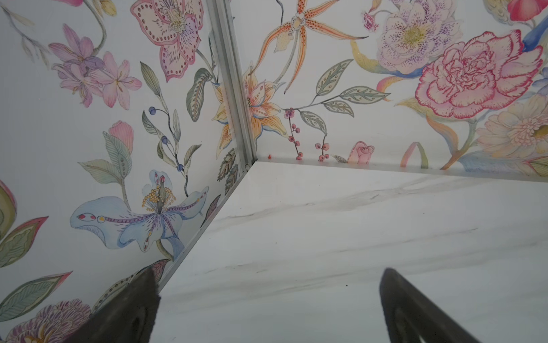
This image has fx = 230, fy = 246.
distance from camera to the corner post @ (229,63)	468 millimeters
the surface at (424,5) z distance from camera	339 millimeters
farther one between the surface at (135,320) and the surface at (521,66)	The surface at (521,66)
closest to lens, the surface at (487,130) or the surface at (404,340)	The surface at (404,340)
